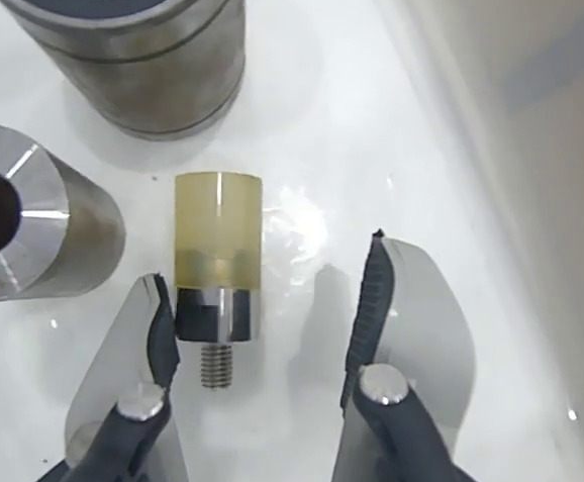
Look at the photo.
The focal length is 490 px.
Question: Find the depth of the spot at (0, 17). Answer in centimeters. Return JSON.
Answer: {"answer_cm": 15.0}

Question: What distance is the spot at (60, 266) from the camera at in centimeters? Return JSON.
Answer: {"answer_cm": 10.2}

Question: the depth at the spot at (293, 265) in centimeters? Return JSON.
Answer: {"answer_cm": 15.1}

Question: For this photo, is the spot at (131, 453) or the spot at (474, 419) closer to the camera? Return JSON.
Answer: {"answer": "spot at (131, 453)"}

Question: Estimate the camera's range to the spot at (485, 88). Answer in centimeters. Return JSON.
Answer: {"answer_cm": 15.1}

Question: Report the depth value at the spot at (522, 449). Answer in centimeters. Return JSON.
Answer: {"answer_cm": 15.2}

